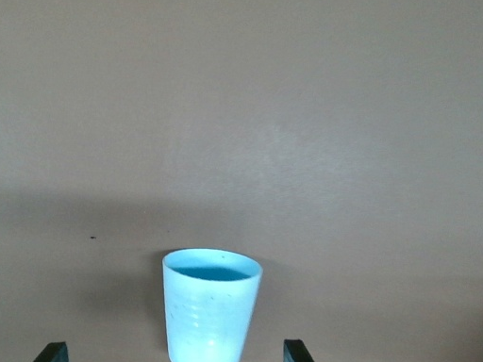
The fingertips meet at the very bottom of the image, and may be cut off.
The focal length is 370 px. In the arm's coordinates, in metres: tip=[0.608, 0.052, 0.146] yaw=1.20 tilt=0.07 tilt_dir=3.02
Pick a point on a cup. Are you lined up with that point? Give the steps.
Cup: pixel (211, 285)
Spot straight below the gripper: (185, 298)
Gap right in the image ≈ 0.018 m
Gap up in the image ≈ 0.010 m
Image right, in the arm's axes = (cos(yaw), sin(yaw)) = (cos(1.20), sin(1.20)) = (0.362, 0.932)
Image up, in the arm's axes = (-sin(yaw), cos(yaw)) = (-0.932, 0.362)
Move = gap right × image right + gap up × image up = 0.018 × (0.362, 0.932) + 0.010 × (-0.932, 0.362) = (-0.003, 0.020) m
Goal = tip + move = (0.608, 0.052) + (-0.003, 0.020) = (0.605, 0.072) m
Distance to move = √((-0.003)² + 0.020²) = 0.02022 m
Lined up (within 0.02 m)? 0.02022 ≥ 0.02, so no
